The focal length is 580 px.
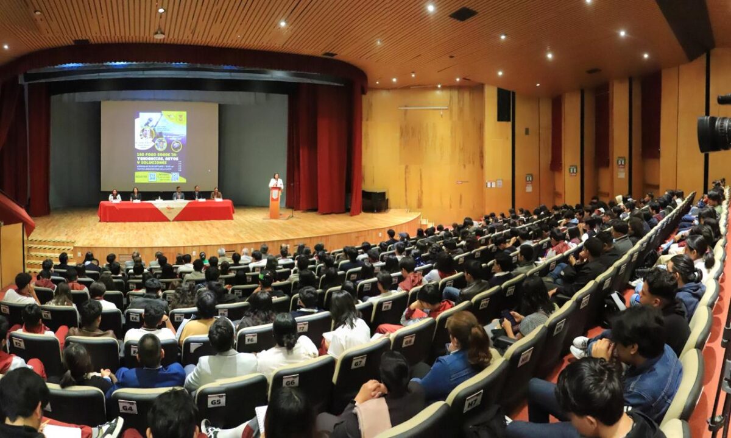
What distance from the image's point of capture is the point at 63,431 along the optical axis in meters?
2.22

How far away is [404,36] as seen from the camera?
11.1 m

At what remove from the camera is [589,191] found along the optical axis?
53.5ft

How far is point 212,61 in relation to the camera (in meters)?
12.2

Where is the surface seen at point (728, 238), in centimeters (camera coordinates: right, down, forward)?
(446, 24, 712)

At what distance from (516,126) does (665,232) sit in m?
10.9

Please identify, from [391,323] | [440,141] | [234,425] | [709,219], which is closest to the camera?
[234,425]

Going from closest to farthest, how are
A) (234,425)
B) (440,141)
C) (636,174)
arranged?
1. (234,425)
2. (636,174)
3. (440,141)

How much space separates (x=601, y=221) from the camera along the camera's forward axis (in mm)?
8234

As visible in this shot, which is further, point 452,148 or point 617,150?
point 452,148

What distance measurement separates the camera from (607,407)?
1719 millimetres

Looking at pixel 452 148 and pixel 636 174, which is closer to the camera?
pixel 636 174

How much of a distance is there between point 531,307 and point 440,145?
1443cm

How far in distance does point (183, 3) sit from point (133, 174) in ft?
32.9

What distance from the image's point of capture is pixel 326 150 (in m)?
15.9

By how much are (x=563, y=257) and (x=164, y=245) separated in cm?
773

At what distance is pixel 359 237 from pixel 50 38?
725 centimetres

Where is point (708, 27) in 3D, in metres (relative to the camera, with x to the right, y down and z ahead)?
(5.98, -3.33, 10.12)

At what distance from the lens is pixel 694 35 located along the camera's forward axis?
1055 cm

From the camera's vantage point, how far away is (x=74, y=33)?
10.6 meters

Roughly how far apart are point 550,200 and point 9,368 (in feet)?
55.5

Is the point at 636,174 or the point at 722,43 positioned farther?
the point at 636,174

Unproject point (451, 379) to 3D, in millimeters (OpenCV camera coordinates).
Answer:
(384, 720, 2605)
